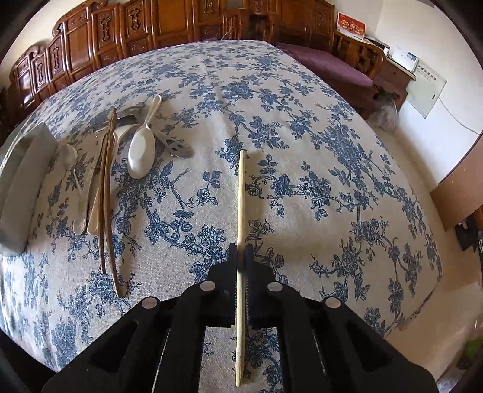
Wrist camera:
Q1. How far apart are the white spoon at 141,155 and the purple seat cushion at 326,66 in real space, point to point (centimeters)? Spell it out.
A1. Ninety-one centimetres

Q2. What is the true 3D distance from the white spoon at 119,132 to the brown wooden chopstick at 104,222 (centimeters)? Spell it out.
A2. Ten centimetres

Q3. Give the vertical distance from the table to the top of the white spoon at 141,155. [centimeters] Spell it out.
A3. Two centimetres

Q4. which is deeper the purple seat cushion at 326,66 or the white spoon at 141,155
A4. The purple seat cushion

